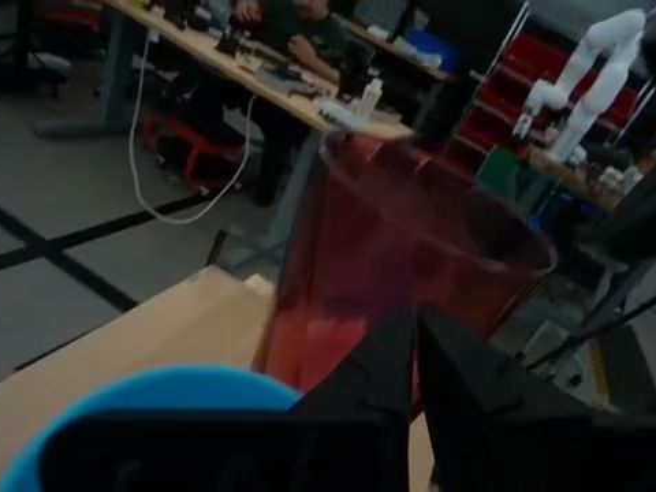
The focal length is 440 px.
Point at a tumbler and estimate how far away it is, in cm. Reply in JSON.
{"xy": [387, 260], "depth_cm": 13.6}
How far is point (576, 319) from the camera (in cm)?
214.3
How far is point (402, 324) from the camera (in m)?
0.090
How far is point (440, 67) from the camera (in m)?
3.559
